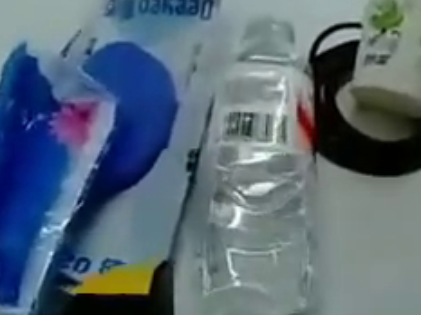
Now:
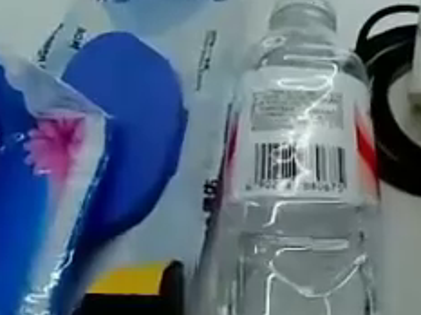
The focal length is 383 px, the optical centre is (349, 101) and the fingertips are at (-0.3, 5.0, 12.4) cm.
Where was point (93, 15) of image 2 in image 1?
[103, 28]
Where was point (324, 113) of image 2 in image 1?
[279, 107]
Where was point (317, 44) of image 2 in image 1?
[277, 53]
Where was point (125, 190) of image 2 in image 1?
[128, 157]
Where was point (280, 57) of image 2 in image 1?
[249, 64]
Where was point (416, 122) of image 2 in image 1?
[359, 113]
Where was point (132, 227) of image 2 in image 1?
[132, 186]
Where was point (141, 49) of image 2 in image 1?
[142, 55]
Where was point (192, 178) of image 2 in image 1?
[179, 151]
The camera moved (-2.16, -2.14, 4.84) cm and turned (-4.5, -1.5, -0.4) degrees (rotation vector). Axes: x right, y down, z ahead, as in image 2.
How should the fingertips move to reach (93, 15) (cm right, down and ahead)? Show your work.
In image 1: (103, 28)
Lens distortion: too large to triangulate
Depth by eye ≈ 17.9 cm
Right of the camera ≈ -14.7 cm
Down from the camera ≈ -4.9 cm
Offset = (right, down, depth) - fingertips = (-14.7, -4.9, 17.9) - (-0.3, 5.0, 12.4) = (-14.4, -9.9, 5.5) cm
Would the fingertips close on that exact spot? no
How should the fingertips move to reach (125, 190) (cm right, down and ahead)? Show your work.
In image 1: (128, 157)
Lens distortion: too large to triangulate
Depth by eye ≈ 13.3 cm
Right of the camera ≈ -9.1 cm
Down from the camera ≈ 3.6 cm
Offset = (right, down, depth) - fingertips = (-9.1, 3.6, 13.3) - (-0.3, 5.0, 12.4) = (-8.8, -1.4, 0.9) cm
Would the fingertips close on that exact spot? no
